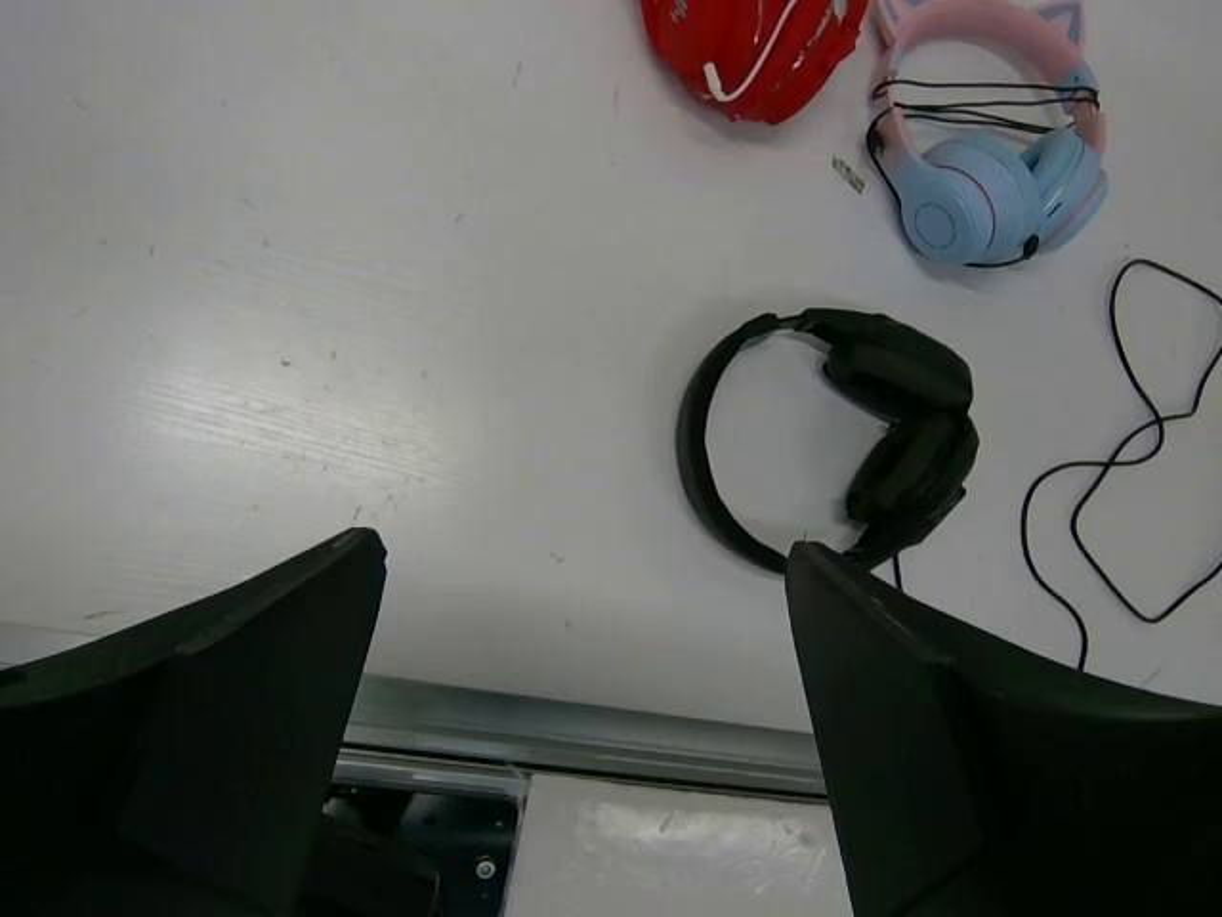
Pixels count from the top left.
Can you estimate how long the black earcup at (888, 367) is (mm)? Format: JSON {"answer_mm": 91}
narrower than 30 mm, the black earcup at (888, 367)? Format: JSON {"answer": false}
Distance of the black earcup at (888, 367) from the lens (mm)? Format: JSON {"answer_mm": 457}
